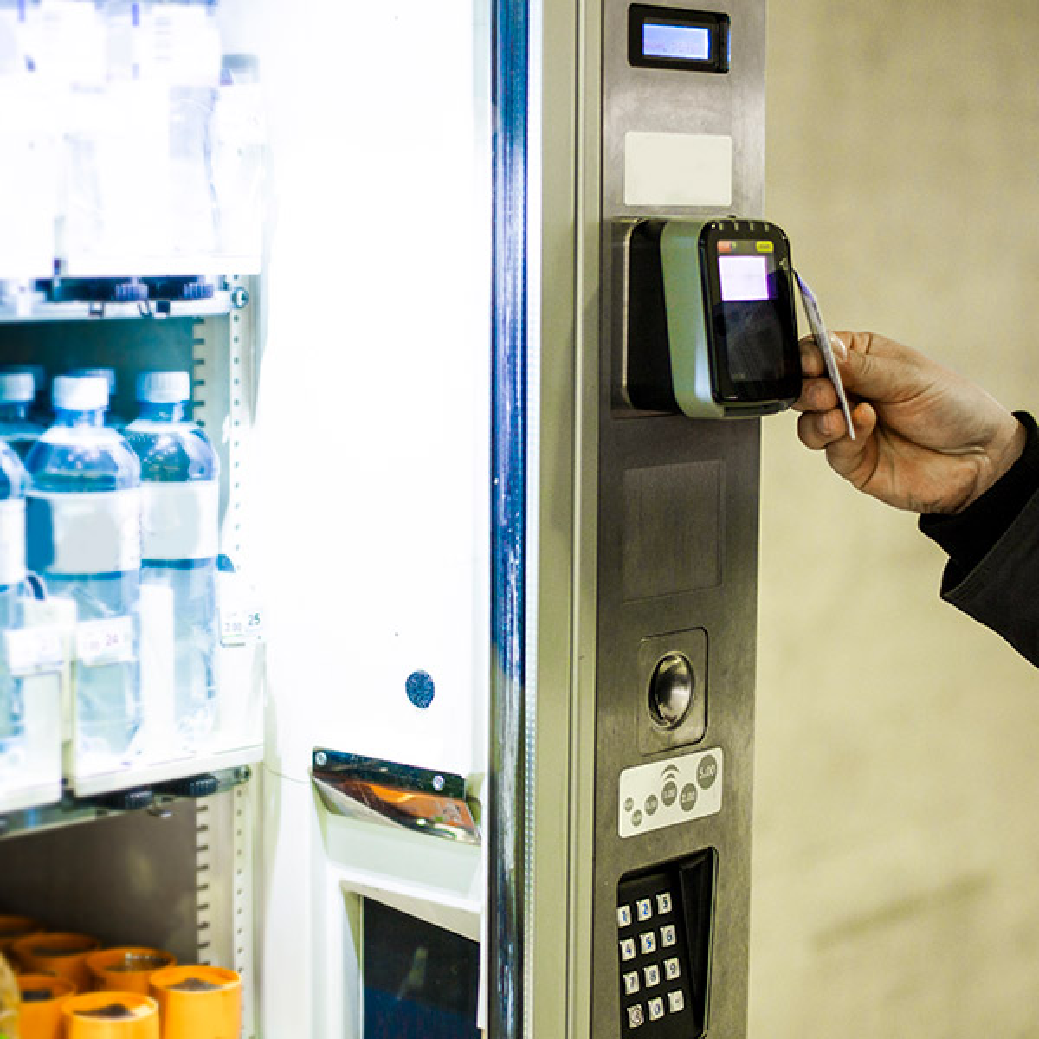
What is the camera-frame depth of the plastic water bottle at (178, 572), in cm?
166.8
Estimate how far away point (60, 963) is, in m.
1.58
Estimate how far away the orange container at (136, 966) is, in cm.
162.7
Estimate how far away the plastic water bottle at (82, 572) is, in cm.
159.0
